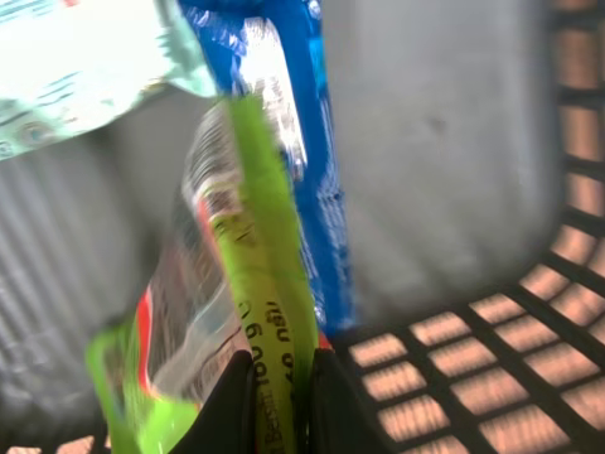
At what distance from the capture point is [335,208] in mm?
220

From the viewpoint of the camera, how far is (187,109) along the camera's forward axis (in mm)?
203

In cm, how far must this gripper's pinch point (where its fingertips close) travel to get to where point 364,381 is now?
12.7

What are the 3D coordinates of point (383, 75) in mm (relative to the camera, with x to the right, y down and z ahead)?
(42, -79, 215)

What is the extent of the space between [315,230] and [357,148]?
5.0 centimetres

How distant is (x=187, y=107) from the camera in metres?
0.203

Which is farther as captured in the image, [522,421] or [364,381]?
[364,381]

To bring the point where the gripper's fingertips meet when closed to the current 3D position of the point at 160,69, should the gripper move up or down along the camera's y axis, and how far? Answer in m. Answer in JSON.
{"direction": "up", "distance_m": 0.098}

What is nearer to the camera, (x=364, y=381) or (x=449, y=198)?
(x=364, y=381)

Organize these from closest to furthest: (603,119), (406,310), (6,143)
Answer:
(6,143), (603,119), (406,310)

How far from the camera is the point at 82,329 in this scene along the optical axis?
0.227 m

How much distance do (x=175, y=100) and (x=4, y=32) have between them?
0.075 meters

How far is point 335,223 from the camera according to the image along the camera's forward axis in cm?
22.2

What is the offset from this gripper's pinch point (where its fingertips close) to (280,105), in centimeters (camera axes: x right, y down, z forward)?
(-0.3, -9.2, 9.9)

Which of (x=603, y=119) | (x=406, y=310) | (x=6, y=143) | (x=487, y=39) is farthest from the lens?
(x=406, y=310)

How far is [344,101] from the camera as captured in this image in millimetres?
215

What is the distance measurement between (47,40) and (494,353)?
0.237 metres

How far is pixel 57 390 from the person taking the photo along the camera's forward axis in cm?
23.4

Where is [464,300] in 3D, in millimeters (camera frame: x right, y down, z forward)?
(92, 42, 240)

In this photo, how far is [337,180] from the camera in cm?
21.8

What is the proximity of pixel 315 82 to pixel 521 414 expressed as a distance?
0.557 feet

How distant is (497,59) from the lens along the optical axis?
0.722ft

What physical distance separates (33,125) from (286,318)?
0.147m

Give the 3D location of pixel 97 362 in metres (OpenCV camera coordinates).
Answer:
(-0.118, 0.078, 0.227)

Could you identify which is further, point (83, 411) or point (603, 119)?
point (83, 411)

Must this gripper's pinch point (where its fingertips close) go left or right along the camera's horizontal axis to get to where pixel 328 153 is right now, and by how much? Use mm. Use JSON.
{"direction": "right", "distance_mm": 20}

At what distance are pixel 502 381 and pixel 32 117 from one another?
0.233 metres
